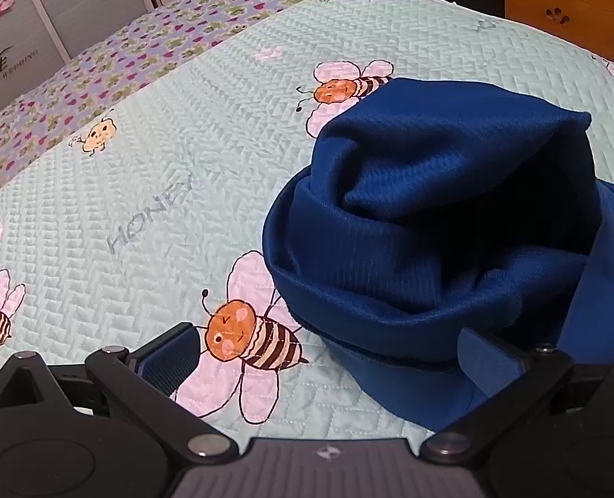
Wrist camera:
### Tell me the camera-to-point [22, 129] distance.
86.0 centimeters

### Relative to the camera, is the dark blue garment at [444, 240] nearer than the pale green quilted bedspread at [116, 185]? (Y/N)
Y

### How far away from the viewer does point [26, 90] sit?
175.3 centimeters

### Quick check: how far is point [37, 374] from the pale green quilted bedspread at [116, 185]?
48.6 centimeters

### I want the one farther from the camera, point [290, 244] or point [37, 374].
Point [290, 244]

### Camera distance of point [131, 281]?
38.4 centimeters

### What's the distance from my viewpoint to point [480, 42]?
47.9 centimeters

